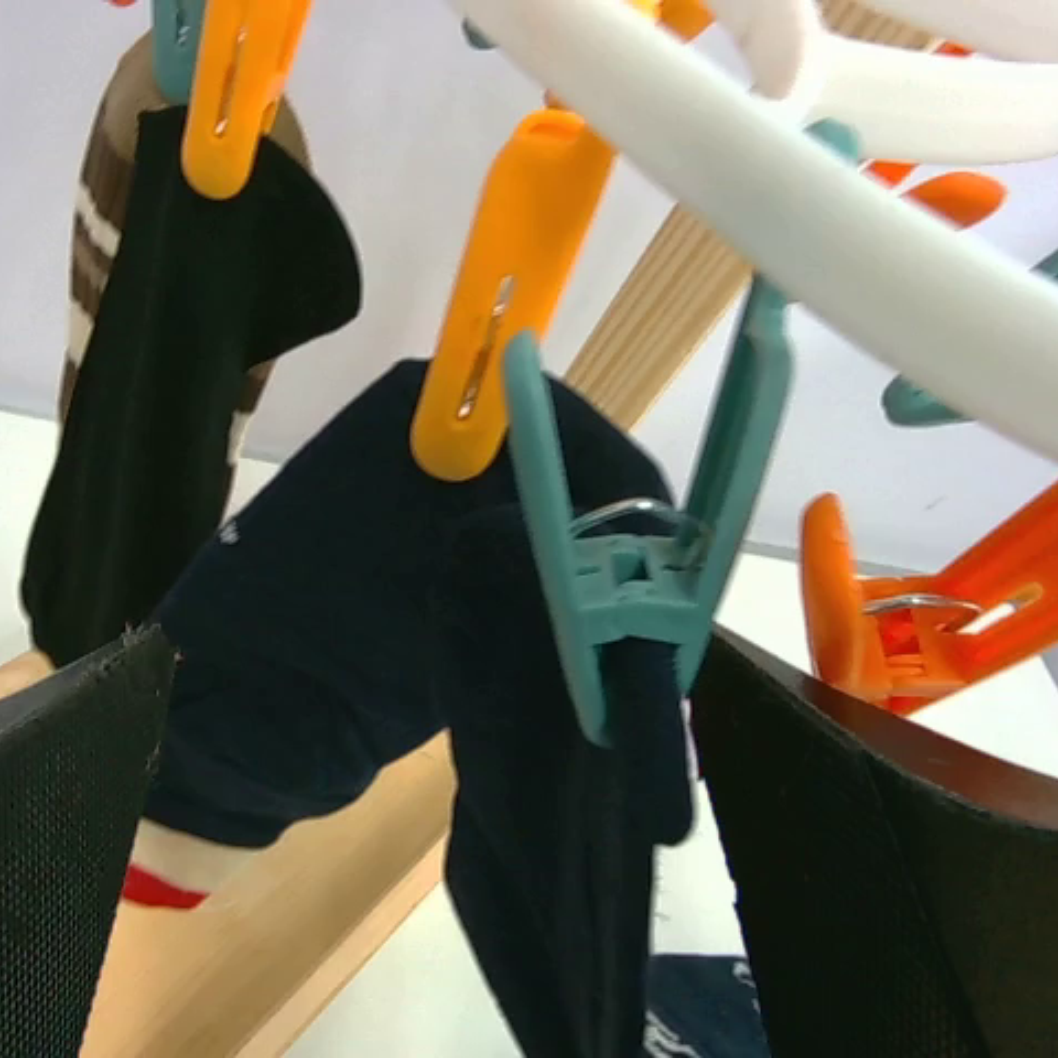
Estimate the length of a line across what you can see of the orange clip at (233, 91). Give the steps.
True size ≈ 1.7 cm
Edges: (194, 80), (277, 104)
Size in the image = sqrt((277 - 194)^2 + (104 - 80)^2) = 86 px
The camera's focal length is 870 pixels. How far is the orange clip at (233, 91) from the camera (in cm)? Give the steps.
Distance from the camera = focal length * true size / size in the image = 870 * 1.7 / 86 = 17.2 cm
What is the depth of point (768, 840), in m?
0.111
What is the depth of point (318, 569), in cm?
17.3
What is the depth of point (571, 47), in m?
0.089
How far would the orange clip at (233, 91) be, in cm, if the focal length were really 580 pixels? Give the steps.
Distance from the camera = focal length * true size / size in the image = 580 * 1.7 / 86 = 11.5 cm
